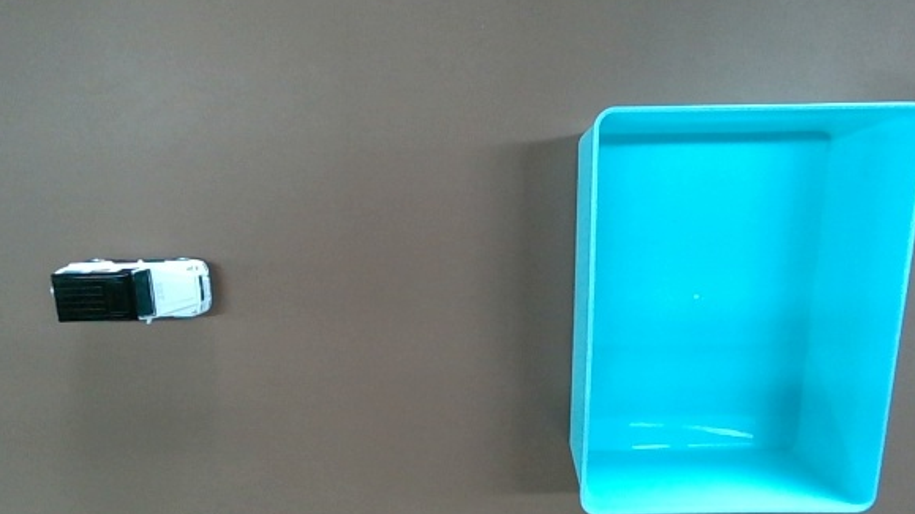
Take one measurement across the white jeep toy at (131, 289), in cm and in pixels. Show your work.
Real span: about 5.1 cm
Edges: (131, 261), (132, 319)
Span in the image = sqrt((132 - 131)^2 + (319 - 261)^2) = 58 px
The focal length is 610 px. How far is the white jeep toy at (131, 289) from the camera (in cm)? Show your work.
Distance = focal length * real span / span in the image = 610 * 5.1 / 58 = 53.6 cm
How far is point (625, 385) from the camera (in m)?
0.58
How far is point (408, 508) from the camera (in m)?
0.61
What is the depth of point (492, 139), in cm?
53.6
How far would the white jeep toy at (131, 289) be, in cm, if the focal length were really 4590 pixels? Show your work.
Distance = focal length * real span / span in the image = 4590 * 5.1 / 58 = 403.6 cm
